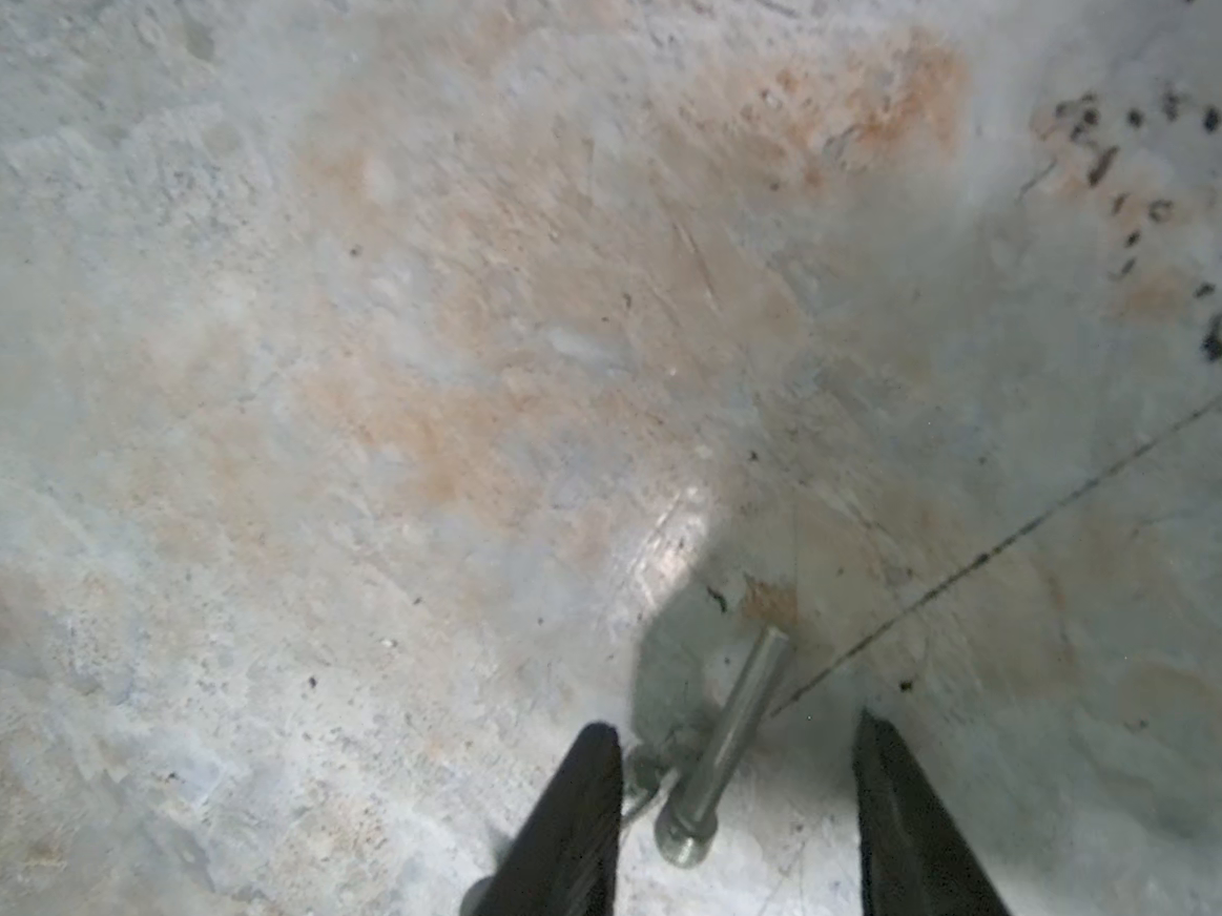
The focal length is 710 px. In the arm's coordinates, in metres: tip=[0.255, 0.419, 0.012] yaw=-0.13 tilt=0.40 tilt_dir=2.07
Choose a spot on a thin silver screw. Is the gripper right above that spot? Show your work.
Thin silver screw: pixel (721, 747)
Spot straight below the gripper: (729, 736)
Error right in the image ≈ -0.001 m
Error up in the image ≈ -0.001 m
Image right, in the arm's axes = (cos(yaw), sin(yaw)) = (cos(-0.13), sin(-0.13)) = (0.992, -0.130)
Image up, in the arm's axes = (-sin(yaw), cos(yaw)) = (0.130, 0.992)
Move = error right × image right + error up × image up = -0.001 × (0.992, -0.130) + (-0.001) × (0.130, 0.992) = (-0.001, -0.001) m
New position = tip + move = (0.255, 0.419) + (-0.001, -0.001) = (0.254, 0.418) m
Distance to move = √((-0.001)² + (-0.001)²) = 0.001 m
Lined up (within 0.02 m)? 0.001 < 0.02, so yes
